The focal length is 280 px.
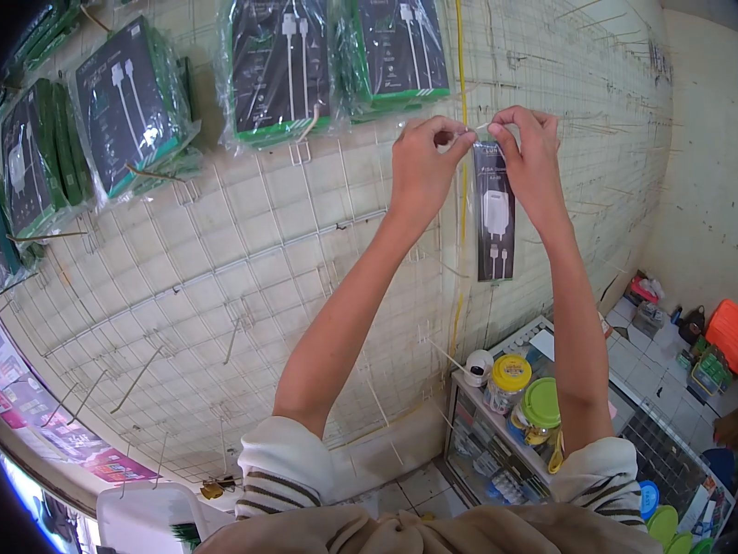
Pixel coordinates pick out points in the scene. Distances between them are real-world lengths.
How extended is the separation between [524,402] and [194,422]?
0.779 m

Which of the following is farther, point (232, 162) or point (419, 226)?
point (232, 162)

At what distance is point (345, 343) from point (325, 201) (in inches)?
10.40

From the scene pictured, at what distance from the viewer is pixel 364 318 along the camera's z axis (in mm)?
250

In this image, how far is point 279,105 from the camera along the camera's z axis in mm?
208

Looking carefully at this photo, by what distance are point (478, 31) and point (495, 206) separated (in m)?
0.390

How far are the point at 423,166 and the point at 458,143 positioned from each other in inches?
2.18

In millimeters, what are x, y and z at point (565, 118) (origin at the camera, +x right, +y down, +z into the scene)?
(512, -418, 525)

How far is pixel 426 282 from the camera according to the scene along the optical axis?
612 mm

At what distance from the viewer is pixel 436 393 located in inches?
35.23

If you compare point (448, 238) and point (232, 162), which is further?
point (448, 238)

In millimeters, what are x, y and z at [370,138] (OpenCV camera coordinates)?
(-1, -220, 412)

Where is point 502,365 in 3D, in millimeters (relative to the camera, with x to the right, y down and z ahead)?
(311, 212, 591)

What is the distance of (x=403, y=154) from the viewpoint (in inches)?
9.24

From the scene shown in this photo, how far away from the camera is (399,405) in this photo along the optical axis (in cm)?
86.5

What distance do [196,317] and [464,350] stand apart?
0.767m

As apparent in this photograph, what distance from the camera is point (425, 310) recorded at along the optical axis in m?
0.670

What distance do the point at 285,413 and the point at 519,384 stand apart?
21.92 inches

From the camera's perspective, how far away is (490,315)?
32.47 inches

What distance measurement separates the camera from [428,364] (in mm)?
818

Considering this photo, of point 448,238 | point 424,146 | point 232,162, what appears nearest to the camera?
point 424,146

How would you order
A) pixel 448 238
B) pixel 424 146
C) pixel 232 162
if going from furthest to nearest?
1. pixel 448 238
2. pixel 232 162
3. pixel 424 146
